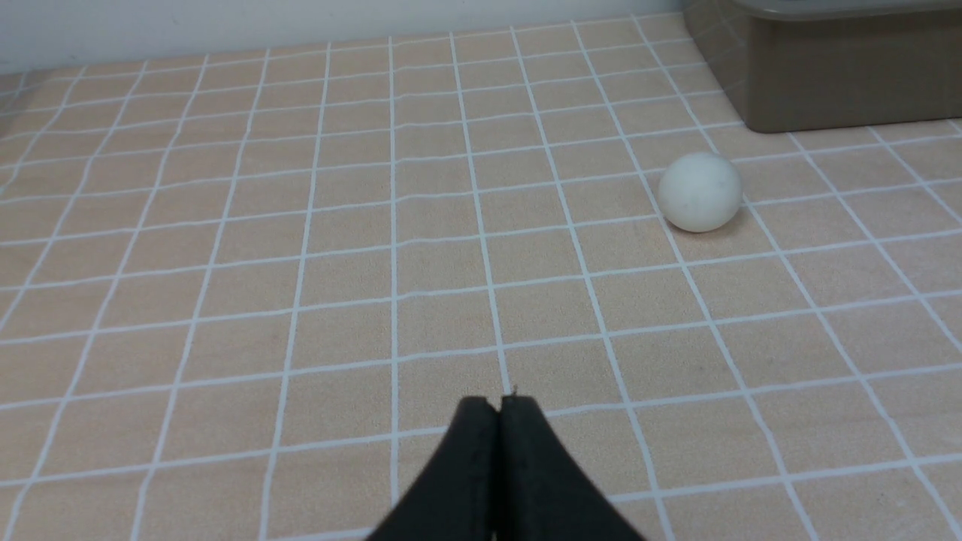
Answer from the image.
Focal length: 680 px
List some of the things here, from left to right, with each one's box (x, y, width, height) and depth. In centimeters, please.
1. white ball: [657, 153, 86, 79]; 33.3 cm
2. brown box: [683, 0, 279, 133]; 37.4 cm

